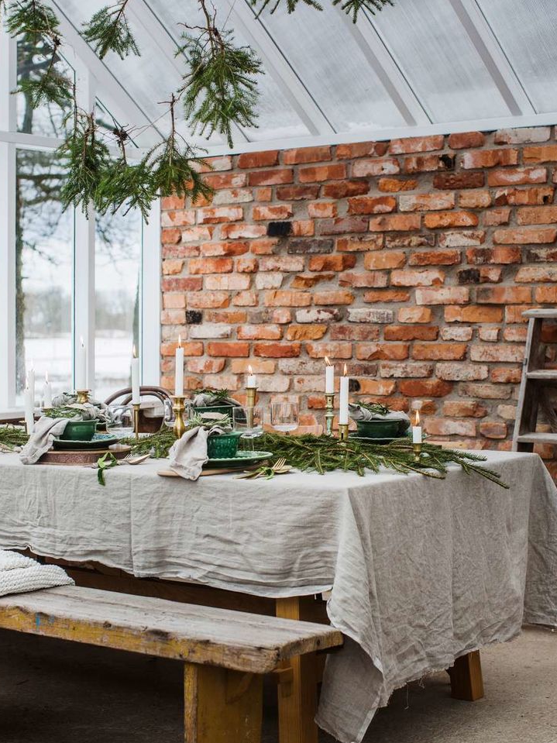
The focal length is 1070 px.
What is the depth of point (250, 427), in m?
3.34
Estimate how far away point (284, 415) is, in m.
3.21
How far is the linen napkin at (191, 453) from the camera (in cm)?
294.5
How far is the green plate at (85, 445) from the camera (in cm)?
334.8
